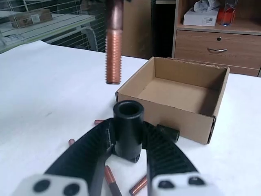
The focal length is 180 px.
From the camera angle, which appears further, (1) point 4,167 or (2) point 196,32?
(2) point 196,32

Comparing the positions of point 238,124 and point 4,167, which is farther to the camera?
point 238,124

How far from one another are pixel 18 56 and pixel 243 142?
0.64 meters

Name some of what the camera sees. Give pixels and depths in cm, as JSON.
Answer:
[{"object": "black sleeve", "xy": [129, 128], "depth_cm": 12.1}]

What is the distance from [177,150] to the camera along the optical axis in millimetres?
101

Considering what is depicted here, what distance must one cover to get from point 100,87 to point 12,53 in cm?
40.3

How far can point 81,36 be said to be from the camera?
1.11 meters

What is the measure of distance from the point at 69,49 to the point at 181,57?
0.76 m

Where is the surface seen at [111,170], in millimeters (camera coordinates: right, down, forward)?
(-30, 93, 236)

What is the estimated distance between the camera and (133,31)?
4.049 feet

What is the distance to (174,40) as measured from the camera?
1.12 m

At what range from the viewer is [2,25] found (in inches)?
38.11

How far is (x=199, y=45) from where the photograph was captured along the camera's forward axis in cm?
107.7

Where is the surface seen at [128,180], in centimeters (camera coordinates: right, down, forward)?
(-0.7, 10.0, 22.5)

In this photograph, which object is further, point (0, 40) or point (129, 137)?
point (0, 40)

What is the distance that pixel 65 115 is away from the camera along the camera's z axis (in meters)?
0.33

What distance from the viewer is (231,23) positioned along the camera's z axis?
1053 millimetres

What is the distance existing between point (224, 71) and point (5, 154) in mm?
386
